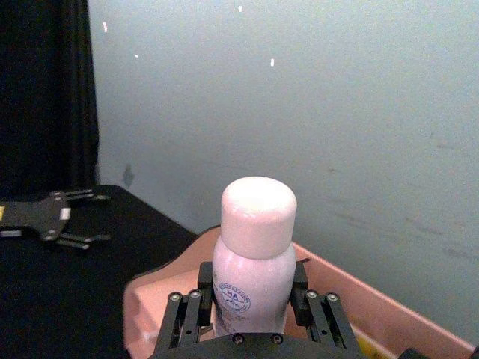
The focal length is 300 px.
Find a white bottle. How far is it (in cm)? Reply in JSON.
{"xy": [253, 256], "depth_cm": 12.3}
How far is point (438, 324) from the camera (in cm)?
34.4
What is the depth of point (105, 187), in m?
0.887
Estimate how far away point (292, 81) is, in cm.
43.5
